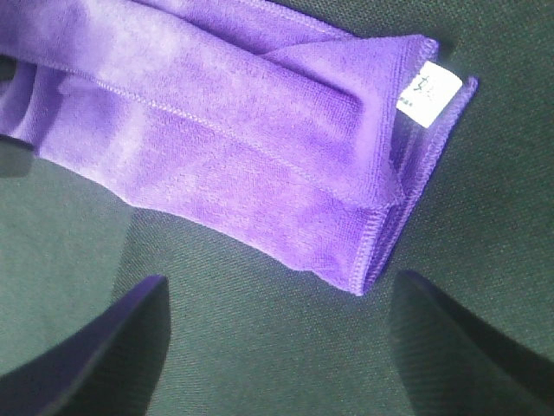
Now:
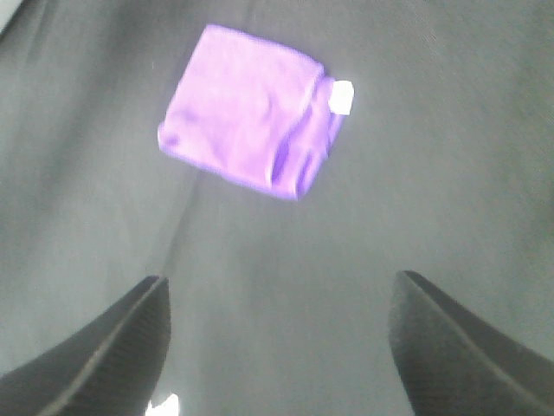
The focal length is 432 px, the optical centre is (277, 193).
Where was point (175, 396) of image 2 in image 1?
out of view
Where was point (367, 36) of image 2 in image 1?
out of view
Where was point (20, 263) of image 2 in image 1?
out of view
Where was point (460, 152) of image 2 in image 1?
out of view
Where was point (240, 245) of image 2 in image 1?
[210, 361]
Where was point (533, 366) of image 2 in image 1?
on the gripper
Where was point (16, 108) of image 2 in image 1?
out of view
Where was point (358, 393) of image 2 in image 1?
out of view
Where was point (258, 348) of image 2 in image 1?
out of view
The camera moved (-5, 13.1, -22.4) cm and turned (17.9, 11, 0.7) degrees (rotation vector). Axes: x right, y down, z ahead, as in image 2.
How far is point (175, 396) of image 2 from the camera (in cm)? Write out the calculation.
Same point in image 1: out of view, so can't triangulate
Depth ≈ 43.6 cm
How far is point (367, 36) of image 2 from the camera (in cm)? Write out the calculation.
Same point in image 1: out of view, so can't triangulate
Depth ≈ 43.5 cm
